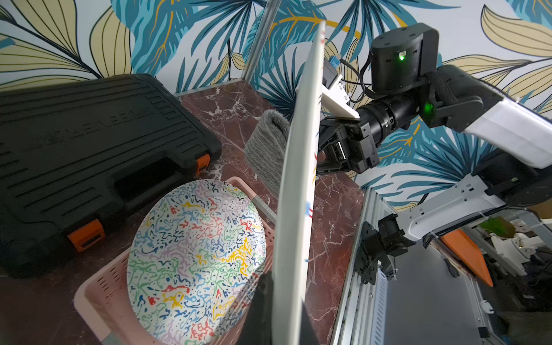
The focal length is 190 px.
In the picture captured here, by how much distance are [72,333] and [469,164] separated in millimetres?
1035

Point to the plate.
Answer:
(295, 208)

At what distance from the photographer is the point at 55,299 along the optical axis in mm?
272

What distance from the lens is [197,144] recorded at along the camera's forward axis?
0.442m

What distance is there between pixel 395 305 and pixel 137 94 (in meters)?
0.848

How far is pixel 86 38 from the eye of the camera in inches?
14.66

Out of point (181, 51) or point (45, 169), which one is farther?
point (181, 51)

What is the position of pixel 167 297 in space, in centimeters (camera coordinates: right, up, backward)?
(-16.4, -17.8, -29.3)

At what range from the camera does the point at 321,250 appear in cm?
54.4

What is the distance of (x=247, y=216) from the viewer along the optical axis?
429mm

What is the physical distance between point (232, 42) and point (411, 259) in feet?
3.258

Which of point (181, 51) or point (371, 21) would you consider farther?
point (371, 21)

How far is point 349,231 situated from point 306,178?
0.647 meters

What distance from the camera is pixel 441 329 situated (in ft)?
1.902

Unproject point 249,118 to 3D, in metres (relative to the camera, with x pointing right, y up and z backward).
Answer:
(-0.097, 0.190, -0.730)

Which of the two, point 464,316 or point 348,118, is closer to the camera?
point 348,118

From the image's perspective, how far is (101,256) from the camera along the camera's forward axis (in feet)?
1.049

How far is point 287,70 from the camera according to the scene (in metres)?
0.815
